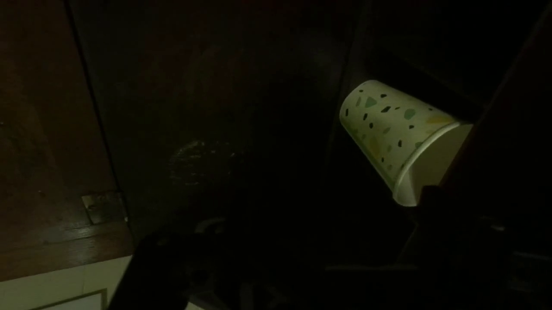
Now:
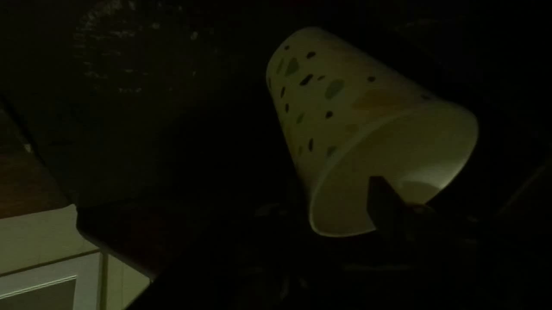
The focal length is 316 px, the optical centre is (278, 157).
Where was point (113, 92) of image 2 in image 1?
[182, 185]
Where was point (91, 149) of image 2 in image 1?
[160, 217]
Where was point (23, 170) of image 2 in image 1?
[116, 232]
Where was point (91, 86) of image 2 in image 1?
[171, 183]
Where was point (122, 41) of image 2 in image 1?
[193, 160]
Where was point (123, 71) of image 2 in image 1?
[190, 174]
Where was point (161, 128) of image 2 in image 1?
[204, 203]
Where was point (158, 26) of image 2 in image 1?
[214, 151]
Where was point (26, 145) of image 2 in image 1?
[125, 217]
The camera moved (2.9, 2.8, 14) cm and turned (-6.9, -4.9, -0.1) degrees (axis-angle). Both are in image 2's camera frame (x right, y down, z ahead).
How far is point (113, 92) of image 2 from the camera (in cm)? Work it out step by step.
In image 1: (182, 185)
Lens distortion: small
With the camera's turn undone = (182, 185) rotated by (6.9, 4.9, 0.1) degrees = (211, 147)
Shift in x = 211 - 113 = 98 px
Pixels from centre = 211 - 278 = -67 px
Depth = (focal length * move right - pixels from centre * move ahead) / shift = (316 * 2.9 - (-67) * 14) / 98 = (916.4 - (-938)) / 98 = 1854.4 / 98 = 18.9 cm
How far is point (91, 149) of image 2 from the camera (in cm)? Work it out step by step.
In image 1: (160, 217)
Lens distortion: small
With the camera's turn undone = (160, 217) rotated by (6.9, 4.9, 0.1) degrees = (191, 177)
Shift in x = 191 - 91 = 100 px
Pixels from centre = 191 - 278 = -87 px
Depth = (focal length * move right - pixels from centre * move ahead) / shift = (316 * 2.9 - (-87) * 14) / 100 = (916.4 - (-1218)) / 100 = 2134.4 / 100 = 21.3 cm
